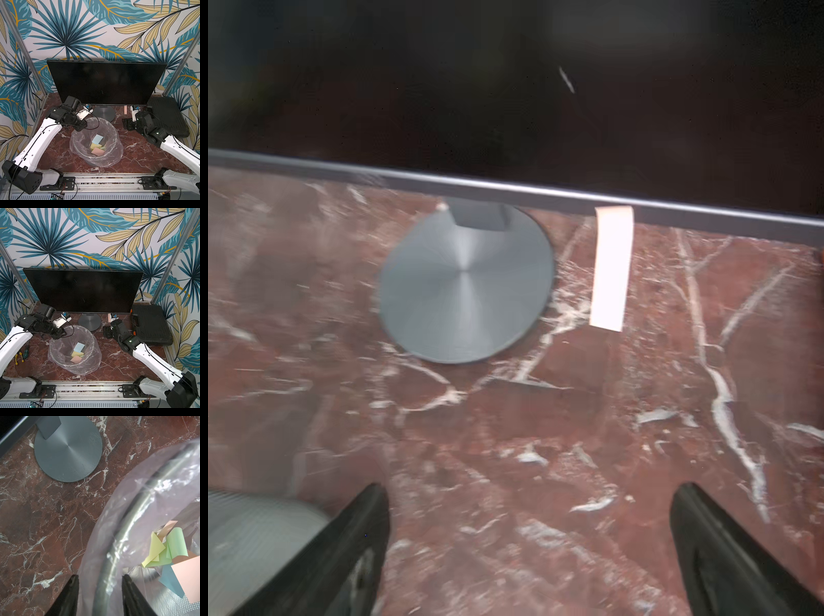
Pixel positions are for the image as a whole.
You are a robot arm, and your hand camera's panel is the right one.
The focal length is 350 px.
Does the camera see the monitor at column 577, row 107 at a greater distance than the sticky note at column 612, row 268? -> no
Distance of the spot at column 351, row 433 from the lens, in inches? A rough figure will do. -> 13 in
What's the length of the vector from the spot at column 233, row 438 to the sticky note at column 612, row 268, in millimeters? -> 395 mm
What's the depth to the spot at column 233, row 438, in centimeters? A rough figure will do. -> 35 cm
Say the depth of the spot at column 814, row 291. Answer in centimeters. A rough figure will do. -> 33 cm
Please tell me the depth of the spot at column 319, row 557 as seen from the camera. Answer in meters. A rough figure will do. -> 0.07 m
